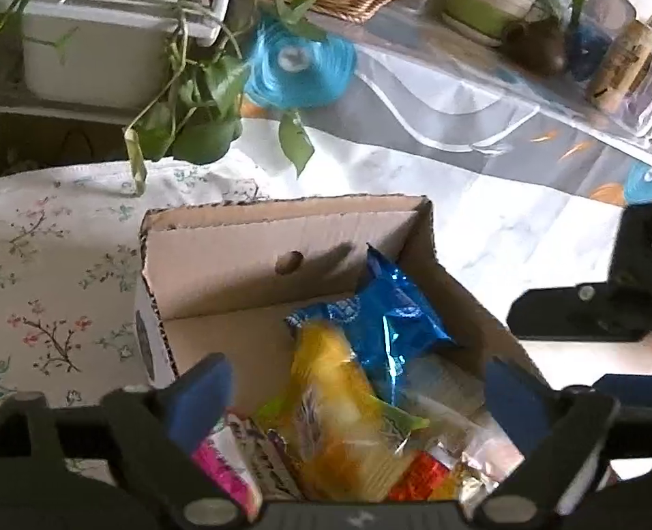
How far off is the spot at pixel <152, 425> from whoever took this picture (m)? About 0.084 m.
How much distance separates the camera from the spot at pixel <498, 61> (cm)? About 63.1 cm.
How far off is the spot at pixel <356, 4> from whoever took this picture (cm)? About 47.2 cm.
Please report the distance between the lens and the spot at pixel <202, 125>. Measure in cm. About 36.8 cm.
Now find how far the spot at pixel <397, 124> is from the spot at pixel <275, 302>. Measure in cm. About 26.5 cm.
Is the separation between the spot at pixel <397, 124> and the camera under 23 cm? No.
